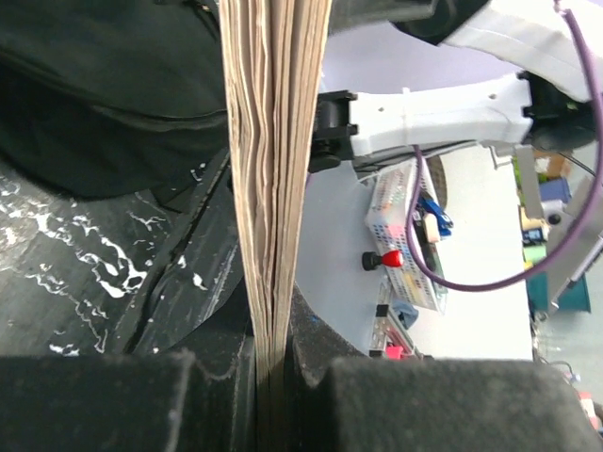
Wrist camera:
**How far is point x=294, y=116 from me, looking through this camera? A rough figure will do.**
It's 7 centimetres away.

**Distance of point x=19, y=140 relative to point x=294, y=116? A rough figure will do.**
About 30 centimetres.

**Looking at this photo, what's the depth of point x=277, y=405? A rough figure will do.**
Estimated at 9 centimetres.

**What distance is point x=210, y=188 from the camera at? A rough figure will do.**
49 centimetres or so.

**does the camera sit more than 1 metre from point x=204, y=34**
No.

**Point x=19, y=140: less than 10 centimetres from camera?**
No.

